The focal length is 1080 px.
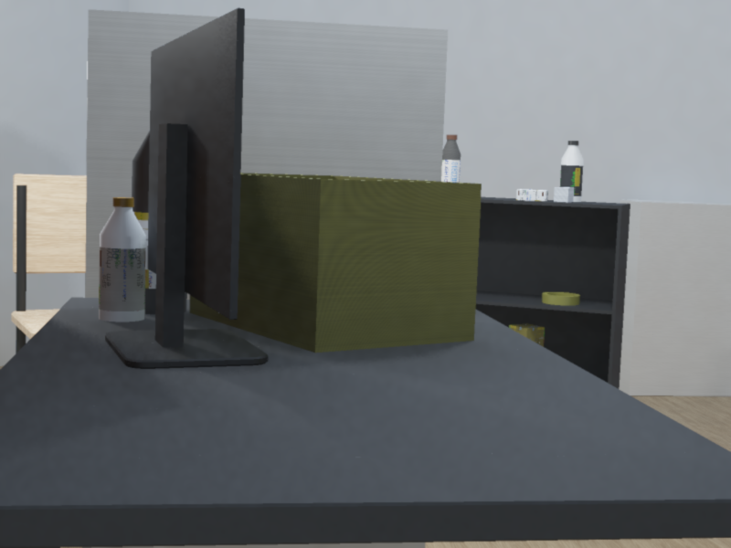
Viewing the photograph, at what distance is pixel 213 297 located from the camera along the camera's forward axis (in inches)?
46.21

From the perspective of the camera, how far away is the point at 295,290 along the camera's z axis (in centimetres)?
140.9

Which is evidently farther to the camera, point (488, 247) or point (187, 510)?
point (488, 247)

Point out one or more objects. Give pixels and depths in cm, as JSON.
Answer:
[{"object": "bottle", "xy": [121, 265], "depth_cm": 155.9}]

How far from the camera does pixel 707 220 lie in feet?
14.575

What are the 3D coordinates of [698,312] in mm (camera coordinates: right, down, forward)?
(1380, 161, 4479)

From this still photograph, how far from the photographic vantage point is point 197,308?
165.9 centimetres

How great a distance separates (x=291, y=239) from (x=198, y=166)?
0.210 meters

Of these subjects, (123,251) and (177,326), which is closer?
(177,326)

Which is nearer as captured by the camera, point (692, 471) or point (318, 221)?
point (692, 471)

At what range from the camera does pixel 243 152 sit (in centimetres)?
214.6

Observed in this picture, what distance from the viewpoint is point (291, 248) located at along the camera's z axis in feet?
4.645

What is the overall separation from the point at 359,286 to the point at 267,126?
831 millimetres

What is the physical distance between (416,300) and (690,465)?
599mm

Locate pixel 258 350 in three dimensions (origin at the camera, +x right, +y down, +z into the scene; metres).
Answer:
(-0.131, 0.093, 1.317)

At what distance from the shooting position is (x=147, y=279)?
1648 mm

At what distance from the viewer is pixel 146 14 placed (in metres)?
2.091

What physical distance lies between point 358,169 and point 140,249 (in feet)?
2.319
